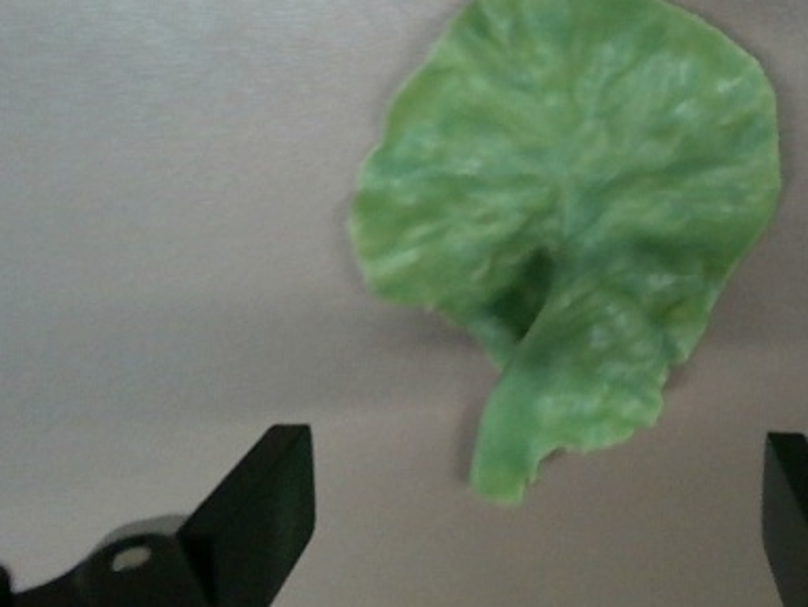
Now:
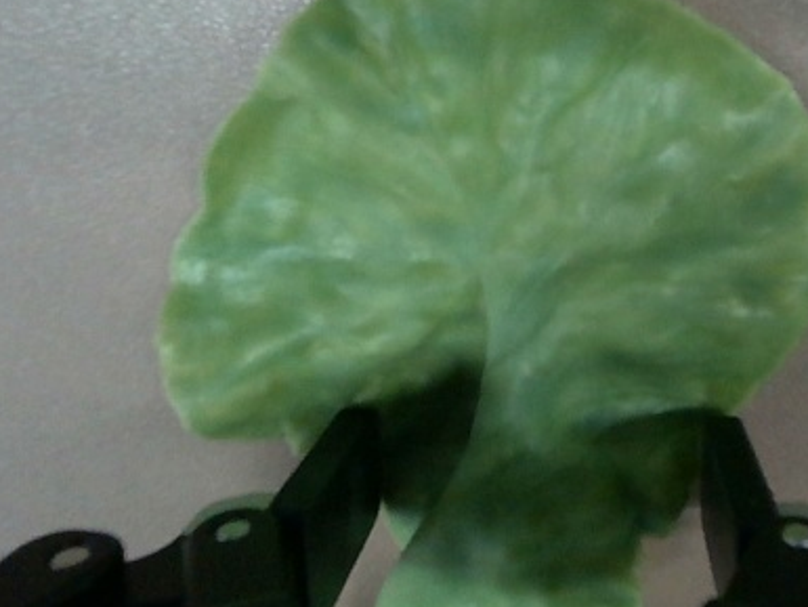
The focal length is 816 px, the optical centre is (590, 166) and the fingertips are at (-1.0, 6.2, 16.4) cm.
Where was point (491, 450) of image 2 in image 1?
[565, 294]
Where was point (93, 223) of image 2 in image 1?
[308, 150]
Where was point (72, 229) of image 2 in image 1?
[294, 154]
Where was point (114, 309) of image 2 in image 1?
[317, 206]
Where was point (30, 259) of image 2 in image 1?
[266, 172]
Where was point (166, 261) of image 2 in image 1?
[354, 176]
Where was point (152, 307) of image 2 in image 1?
[343, 204]
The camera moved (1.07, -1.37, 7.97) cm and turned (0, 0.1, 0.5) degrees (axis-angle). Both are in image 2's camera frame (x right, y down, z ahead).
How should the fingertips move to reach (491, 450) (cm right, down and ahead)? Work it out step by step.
Match in image 1: (565, 294)
Lens distortion: small
Without the rotation = (565, 294) rotated by (0, -0.1, -0.5) degrees = (565, 294)
Parallax in y = 294 − 450 = -156 px
Pixels from centre = 294 − 166 = 128 px
Depth = (focal length × move down − pixels from centre × move ahead) / parallax = (816 × (-1.37) − 128 × 7.97) / (-156) = (-1117.92 − 1020.16) / (-156) = -2138.08 / (-156) = 13.7 cm
Right of the camera = (x − centre x) × depth / focal length = (491 − 590) × 13.7 / 816 = -1.7 cm
Down from the camera = (y − centre y) × depth / focal length = (450 − 166) × 13.7 / 816 = 4.8 cm
From the fingertips = (right, down, depth) − fingertips = (-1.7, 4.8, 13.7) − (-1.0, 6.2, 16.4) = (-0.7, -1.4, -2.7) cm
Between the fingers? maybe
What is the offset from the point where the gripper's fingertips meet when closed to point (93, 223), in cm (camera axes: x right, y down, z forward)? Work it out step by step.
Match in image 1: (308, 150)
Lens distortion: small
Without the rotation = (308, 150) rotated by (0, -0.1, -0.5) degrees = (306, 152)
Parallax in x = 306 − 93 = 213 px
Pixels from centre = 306 − 590 = -284 px
Depth = (focal length × move right − pixels from centre × move ahead) / parallax = (816 × 1.07 − (-284) × 7.97) / 213 = (873.12 − (-2263.48)) / 213 = 3136.6 / 213 = 14.7 cm
Right of the camera = (x − centre x) × depth / focal length = (93 − 590) × 14.7 / 816 = -9.0 cm
Down from the camera = (y − centre y) × depth / focal length = (223 − 166) × 14.7 / 816 = 1.0 cm
From the fingertips = (right, down, depth) − fingertips = (-9.0, 1.0, 14.7) − (-1.0, 6.2, 16.4) = (-8.0, -5.2, -1.7) cm
Between the fingers? no
